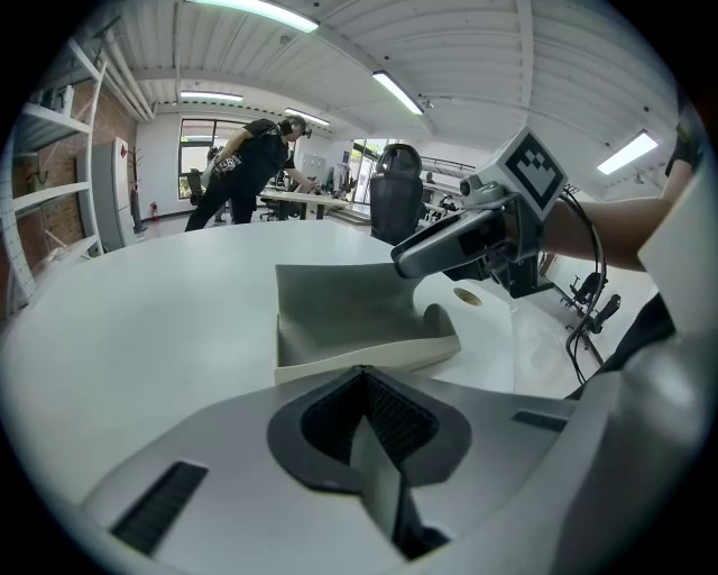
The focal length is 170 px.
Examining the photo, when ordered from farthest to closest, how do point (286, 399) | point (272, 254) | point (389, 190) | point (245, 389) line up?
point (389, 190), point (272, 254), point (245, 389), point (286, 399)

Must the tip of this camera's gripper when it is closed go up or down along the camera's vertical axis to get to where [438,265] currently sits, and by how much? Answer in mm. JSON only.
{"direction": "up", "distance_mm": 71}

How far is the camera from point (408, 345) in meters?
0.13

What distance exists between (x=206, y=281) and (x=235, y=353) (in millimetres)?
131

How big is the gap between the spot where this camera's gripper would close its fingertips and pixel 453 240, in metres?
0.12

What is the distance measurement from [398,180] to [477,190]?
0.74 m

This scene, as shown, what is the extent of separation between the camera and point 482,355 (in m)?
0.16

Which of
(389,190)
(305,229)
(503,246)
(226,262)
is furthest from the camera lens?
(389,190)

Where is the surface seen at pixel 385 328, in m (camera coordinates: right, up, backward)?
(0.026, -0.045, -0.173)

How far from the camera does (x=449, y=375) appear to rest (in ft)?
0.44

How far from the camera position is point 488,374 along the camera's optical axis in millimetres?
138

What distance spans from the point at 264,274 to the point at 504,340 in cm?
35.1

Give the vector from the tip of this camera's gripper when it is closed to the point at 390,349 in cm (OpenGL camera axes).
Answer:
(1.6, 0.4, -1.5)

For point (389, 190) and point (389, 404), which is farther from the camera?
point (389, 190)

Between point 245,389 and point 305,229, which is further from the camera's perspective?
point 305,229

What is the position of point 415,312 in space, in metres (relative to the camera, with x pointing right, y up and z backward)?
(0.070, -0.035, -0.209)

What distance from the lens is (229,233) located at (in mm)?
326

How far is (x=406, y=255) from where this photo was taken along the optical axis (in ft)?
0.48

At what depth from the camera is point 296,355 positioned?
0.408 feet

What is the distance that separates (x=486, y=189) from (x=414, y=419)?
0.607ft

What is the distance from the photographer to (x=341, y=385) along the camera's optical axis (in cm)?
7.8

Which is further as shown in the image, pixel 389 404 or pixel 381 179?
pixel 381 179

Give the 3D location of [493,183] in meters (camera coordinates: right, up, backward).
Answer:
(0.120, 0.093, -0.116)

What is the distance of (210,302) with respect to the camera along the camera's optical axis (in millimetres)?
149

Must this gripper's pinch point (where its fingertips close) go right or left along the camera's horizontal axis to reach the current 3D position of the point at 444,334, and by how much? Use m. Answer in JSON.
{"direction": "right", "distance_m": 0.081}

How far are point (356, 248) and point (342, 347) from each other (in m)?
0.28

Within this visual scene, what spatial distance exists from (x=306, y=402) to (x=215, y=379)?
0.08 m
